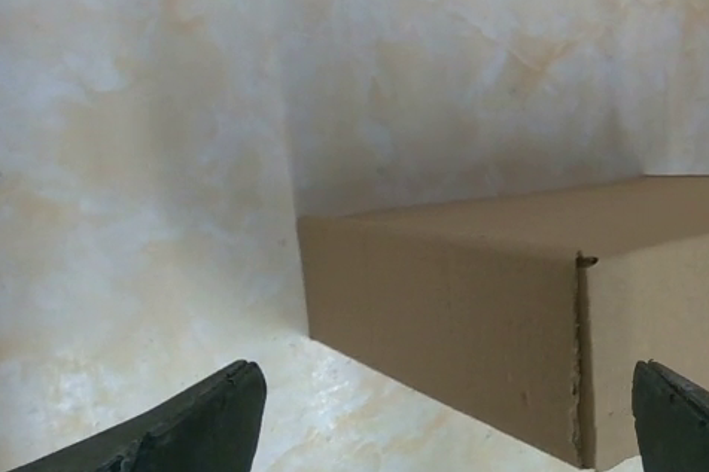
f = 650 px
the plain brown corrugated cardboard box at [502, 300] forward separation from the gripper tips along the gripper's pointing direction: 4.2cm.
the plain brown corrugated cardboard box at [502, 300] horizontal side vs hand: Right.
